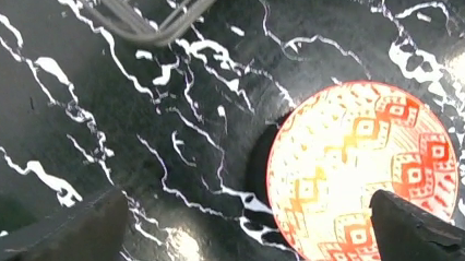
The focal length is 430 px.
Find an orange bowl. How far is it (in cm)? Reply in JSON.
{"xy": [361, 138], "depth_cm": 29.8}
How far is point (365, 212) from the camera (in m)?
0.298
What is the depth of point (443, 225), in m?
0.109
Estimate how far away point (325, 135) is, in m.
0.297
